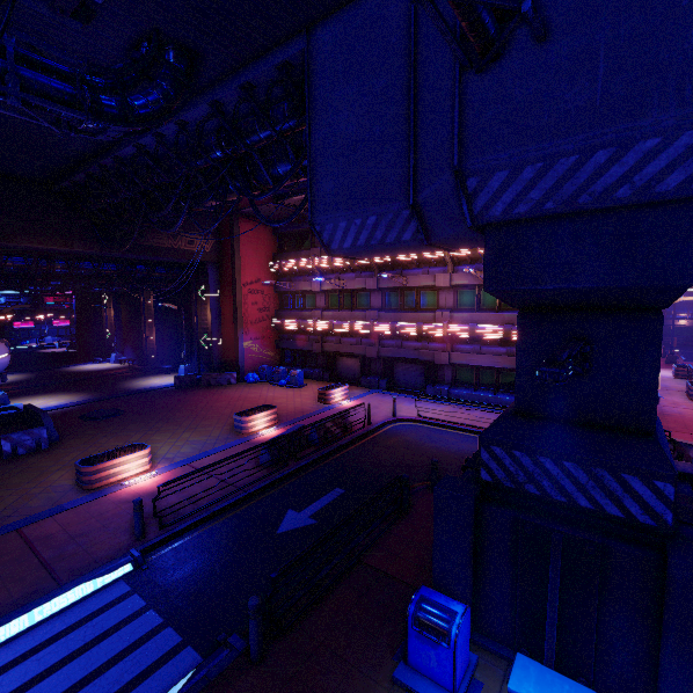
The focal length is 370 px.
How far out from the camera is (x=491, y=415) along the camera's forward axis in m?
19.9

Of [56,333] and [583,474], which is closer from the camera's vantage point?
[583,474]

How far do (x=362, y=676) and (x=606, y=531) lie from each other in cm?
454

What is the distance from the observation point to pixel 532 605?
243 inches

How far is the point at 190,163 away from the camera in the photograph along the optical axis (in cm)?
1414

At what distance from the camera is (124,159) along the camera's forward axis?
52.0ft

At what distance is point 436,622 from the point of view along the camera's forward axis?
599 cm

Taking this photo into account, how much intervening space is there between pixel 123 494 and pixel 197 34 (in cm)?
1332

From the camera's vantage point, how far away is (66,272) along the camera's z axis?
24158 millimetres

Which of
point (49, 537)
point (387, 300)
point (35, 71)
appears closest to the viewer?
point (35, 71)

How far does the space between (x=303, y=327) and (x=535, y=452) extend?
77.4 feet

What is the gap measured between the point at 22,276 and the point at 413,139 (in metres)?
25.0

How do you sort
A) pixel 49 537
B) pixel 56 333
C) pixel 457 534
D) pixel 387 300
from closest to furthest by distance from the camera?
pixel 457 534 < pixel 49 537 < pixel 387 300 < pixel 56 333

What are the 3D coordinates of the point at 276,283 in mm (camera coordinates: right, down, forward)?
(-5828, -5284, 30645)

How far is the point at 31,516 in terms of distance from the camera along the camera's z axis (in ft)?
35.4

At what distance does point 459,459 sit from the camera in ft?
49.0

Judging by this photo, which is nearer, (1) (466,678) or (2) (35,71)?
(1) (466,678)

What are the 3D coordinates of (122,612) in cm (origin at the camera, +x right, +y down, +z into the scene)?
(-461, 546, 771)

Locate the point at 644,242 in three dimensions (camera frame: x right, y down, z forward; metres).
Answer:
(4.15, -1.45, 5.17)

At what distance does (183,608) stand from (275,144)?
13332 mm

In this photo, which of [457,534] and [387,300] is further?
[387,300]

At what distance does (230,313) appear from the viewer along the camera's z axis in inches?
1125

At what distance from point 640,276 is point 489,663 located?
6677 millimetres
